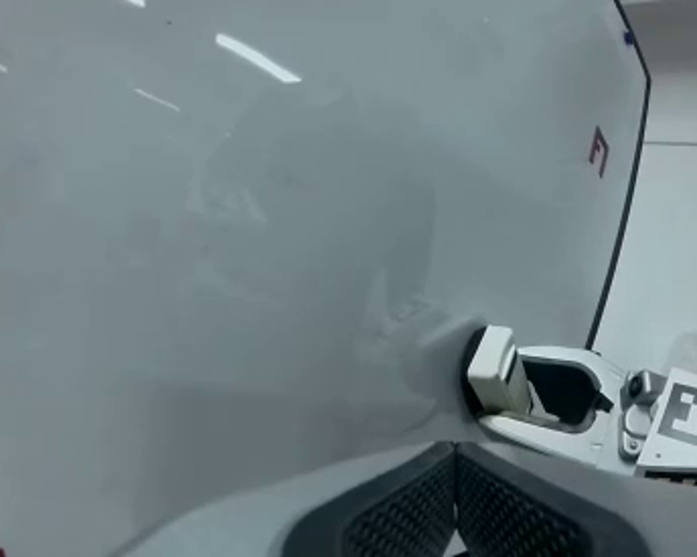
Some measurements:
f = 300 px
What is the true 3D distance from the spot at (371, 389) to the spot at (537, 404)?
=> roughly 16.4 cm
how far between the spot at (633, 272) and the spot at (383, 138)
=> roughly 116.3 cm
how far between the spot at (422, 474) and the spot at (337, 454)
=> roughly 14.7 cm
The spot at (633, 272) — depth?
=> roughly 78.8 cm
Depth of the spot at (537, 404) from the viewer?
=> roughly 23.2 cm
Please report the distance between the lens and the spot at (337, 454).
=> roughly 20.2 cm
